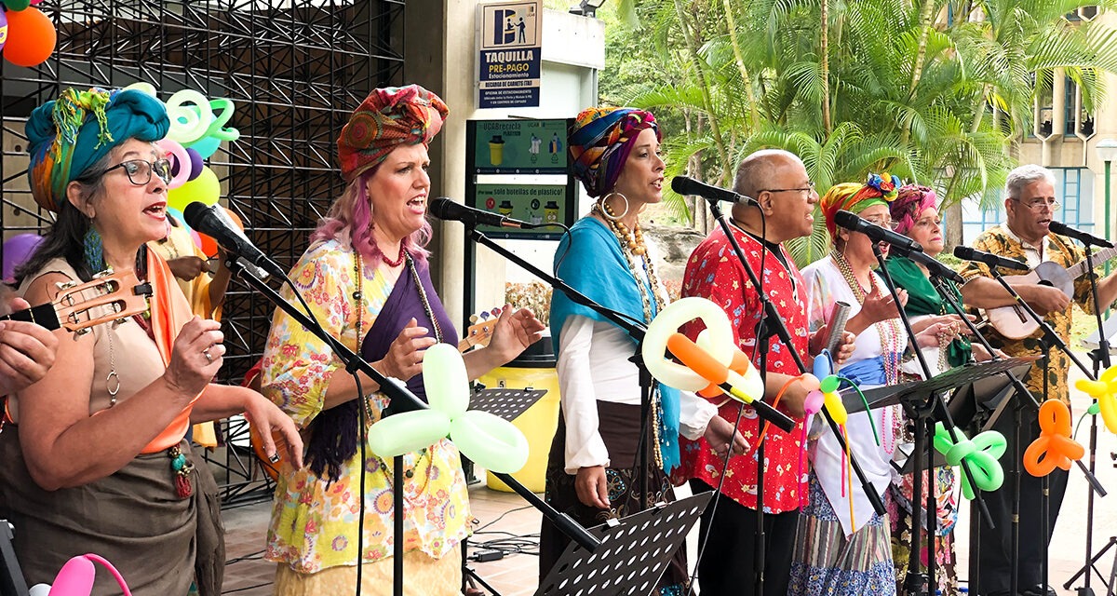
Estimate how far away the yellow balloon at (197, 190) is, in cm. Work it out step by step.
Edge pixels: (169, 209), (218, 178)
Real span across the view ≈ 23.2 cm
Span in pixels = √((218 - 169)² + (209 - 178)²) = 58 px
Focal length ≈ 1150 px
Distance from the camera = focal length × real span / span in pixels = 1150 × 23.2 / 58 = 460.0 cm
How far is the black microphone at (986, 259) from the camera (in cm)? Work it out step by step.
Edge pixels: (953, 250), (1028, 270)
Real span across the view ≈ 28.1 cm
Span in pixels = √((1028 - 953)² + (270 - 250)²) = 78 px
Distance from the camera = focal length × real span / span in pixels = 1150 × 28.1 / 78 = 414.3 cm
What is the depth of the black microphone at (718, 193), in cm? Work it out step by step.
Edge pixels: (673, 178), (757, 205)
Real span across the view ≈ 25.7 cm
Span in pixels = √((757 - 673)² + (205 - 178)²) = 88 px
Distance from the camera = focal length × real span / span in pixels = 1150 × 25.7 / 88 = 335.9 cm
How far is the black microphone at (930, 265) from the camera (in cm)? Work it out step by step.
Edge pixels: (893, 246), (962, 284)
Real span across the view ≈ 25.4 cm
Span in pixels = √((962 - 893)² + (284 - 246)²) = 79 px
Distance from the camera = focal length × real span / span in pixels = 1150 × 25.4 / 79 = 369.7 cm
